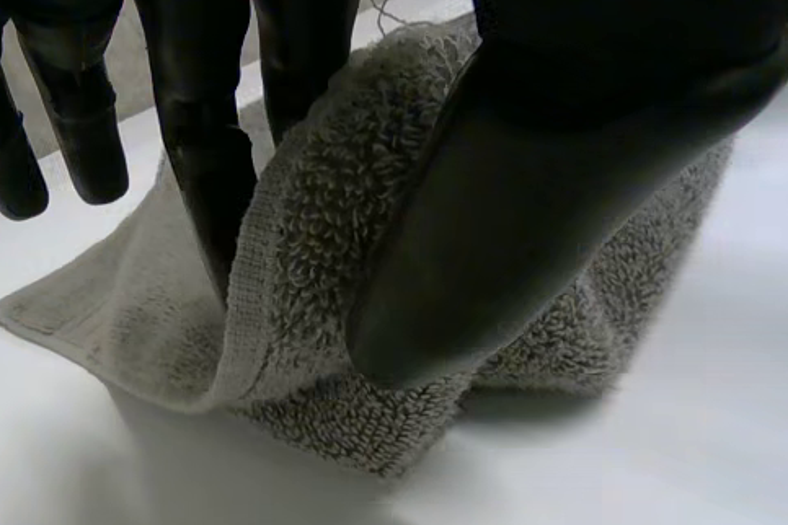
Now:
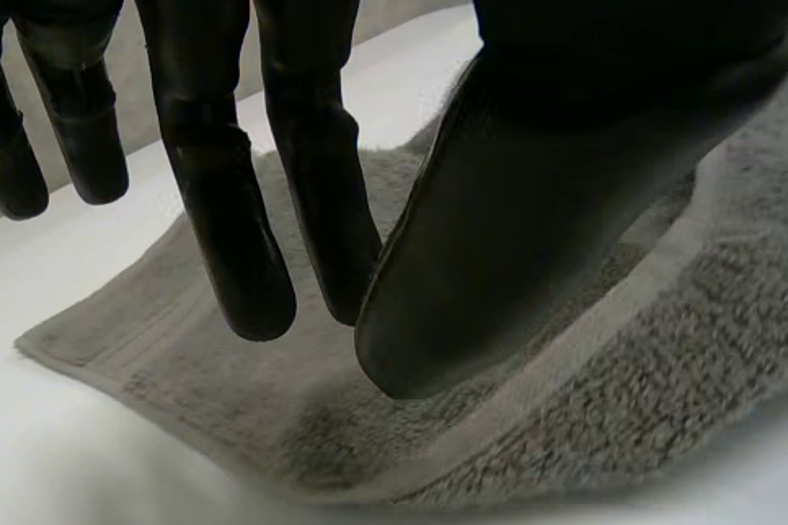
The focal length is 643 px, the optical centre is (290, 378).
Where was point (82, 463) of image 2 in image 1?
[48, 425]
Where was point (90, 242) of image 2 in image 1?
[68, 212]
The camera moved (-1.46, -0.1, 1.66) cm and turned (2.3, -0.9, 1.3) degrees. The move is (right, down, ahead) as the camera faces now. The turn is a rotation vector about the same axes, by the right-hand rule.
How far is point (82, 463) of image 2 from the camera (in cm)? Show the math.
Match in image 1: (48, 425)
Lens distortion: small
Corrected for the turn = (48, 425) rotated by (-2.3, 0.9, -1.3) degrees = (60, 456)
Disparity in x = 60 - 82 = -22 px
Pixels from centre = 60 - 290 = -230 px
Depth = (focal length * move right - pixels from centre * move ahead) / disparity = (643 * (-1.46) - (-230) * 1.66) / (-22) = (-938.78 - (-381.8)) / (-22) = -556.98 / (-22) = 25.3 cm
